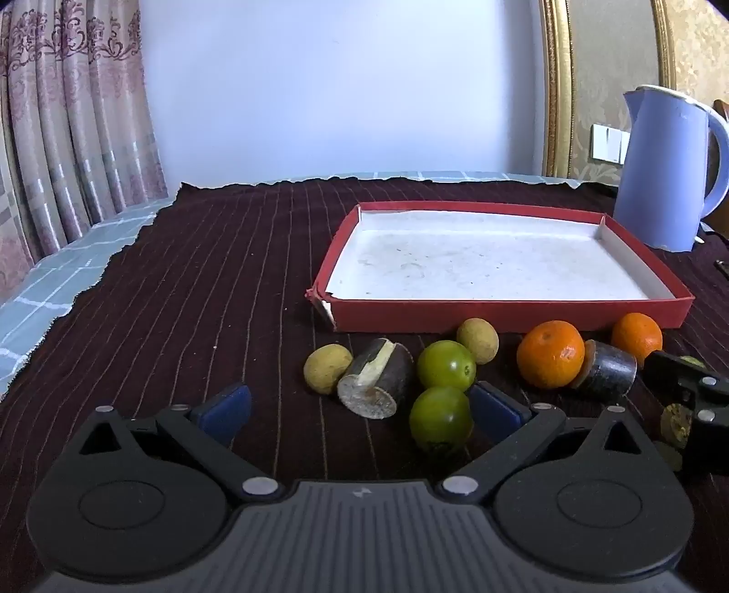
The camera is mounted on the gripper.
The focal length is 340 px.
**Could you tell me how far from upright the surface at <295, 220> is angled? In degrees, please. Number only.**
90

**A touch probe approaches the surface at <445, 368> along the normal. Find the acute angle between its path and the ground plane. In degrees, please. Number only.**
65

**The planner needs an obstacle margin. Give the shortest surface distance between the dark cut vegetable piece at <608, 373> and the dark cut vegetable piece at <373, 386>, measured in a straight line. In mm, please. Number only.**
94

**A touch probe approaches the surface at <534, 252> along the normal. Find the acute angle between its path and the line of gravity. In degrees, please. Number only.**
1

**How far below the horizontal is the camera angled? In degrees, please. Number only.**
33

